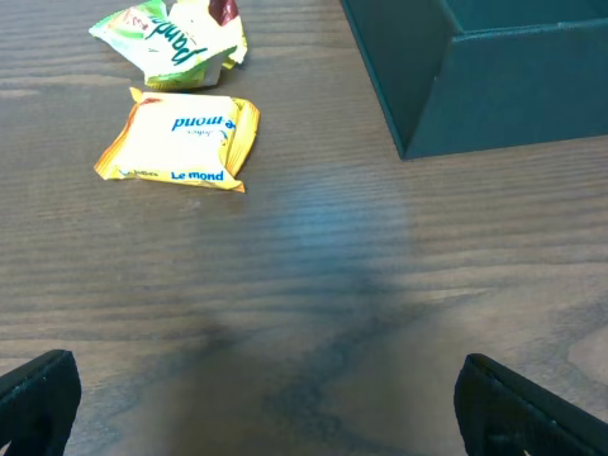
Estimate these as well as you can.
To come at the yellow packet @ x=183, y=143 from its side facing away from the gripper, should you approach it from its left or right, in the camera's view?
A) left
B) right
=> A)
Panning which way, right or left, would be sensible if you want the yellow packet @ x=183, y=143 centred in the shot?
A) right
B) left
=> B)
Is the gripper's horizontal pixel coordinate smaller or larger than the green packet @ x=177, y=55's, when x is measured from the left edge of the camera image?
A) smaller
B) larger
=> B)
